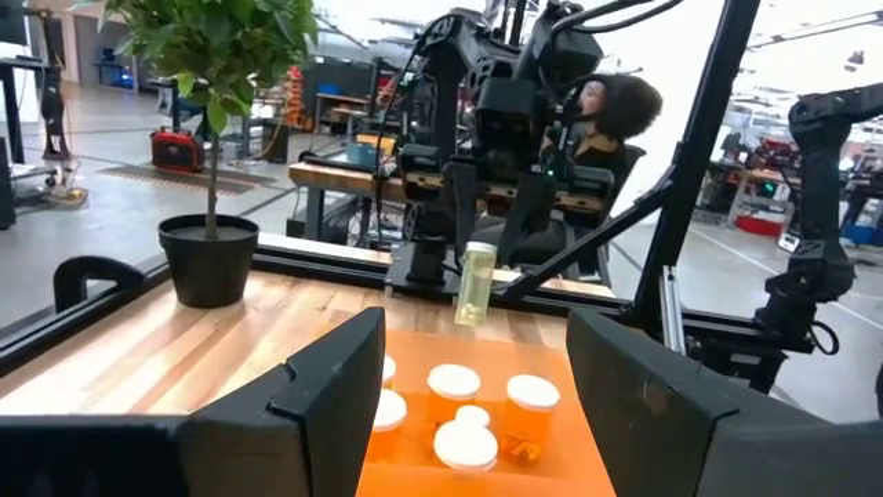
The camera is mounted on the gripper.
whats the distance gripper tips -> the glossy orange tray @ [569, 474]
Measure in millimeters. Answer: 347 mm, roughly.
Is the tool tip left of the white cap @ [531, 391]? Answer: yes
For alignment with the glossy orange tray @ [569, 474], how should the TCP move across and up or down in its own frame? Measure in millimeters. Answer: The gripper should go 99 mm right and 262 mm down.
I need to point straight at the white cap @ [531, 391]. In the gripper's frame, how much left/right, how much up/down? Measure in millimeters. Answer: In the gripper's own frame, pointing the fingers straight at the white cap @ [531, 391] calls for a shift of 67 mm right and 196 mm down.
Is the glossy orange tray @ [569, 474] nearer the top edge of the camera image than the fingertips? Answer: No.
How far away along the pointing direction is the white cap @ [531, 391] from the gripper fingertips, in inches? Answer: 9.2 in forward.
